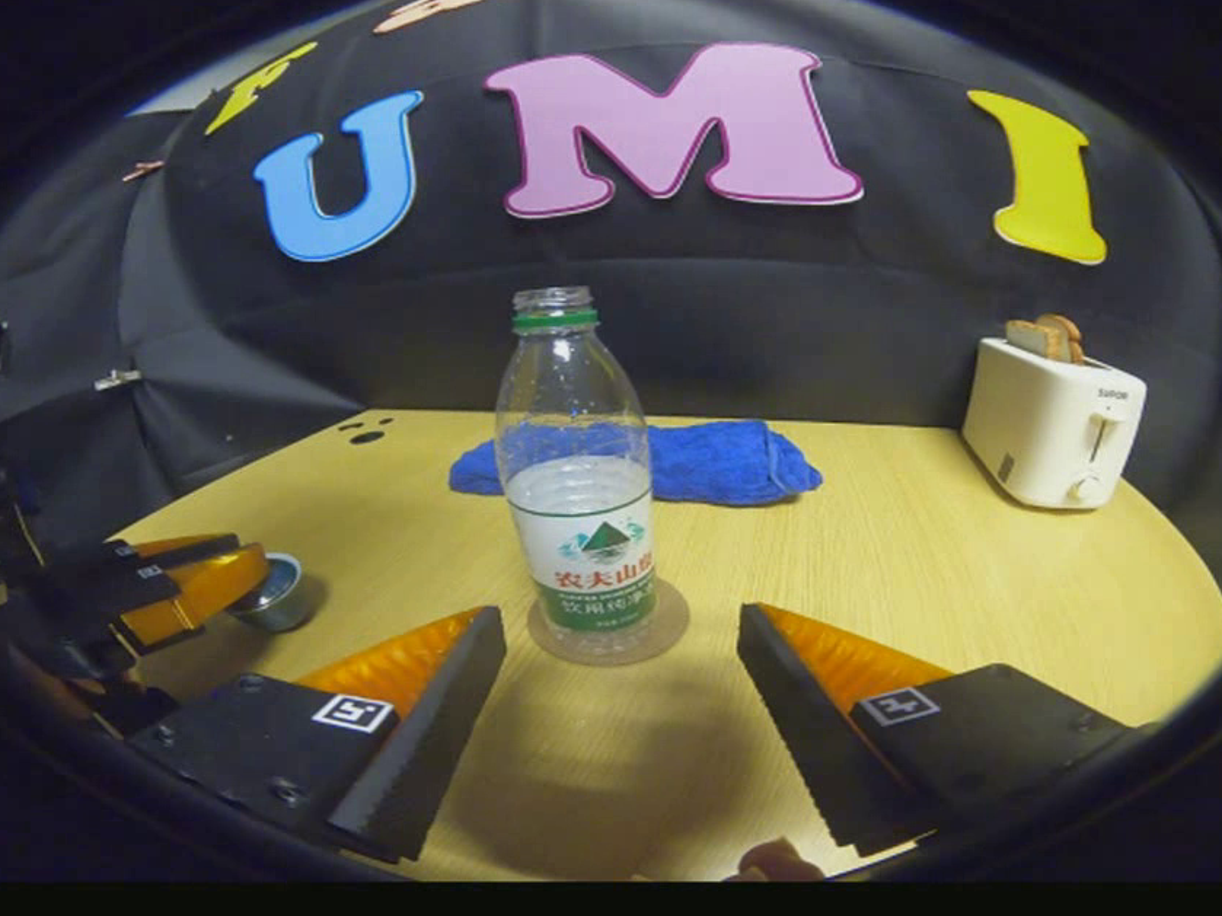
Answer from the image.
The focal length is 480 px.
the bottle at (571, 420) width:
0.06 metres
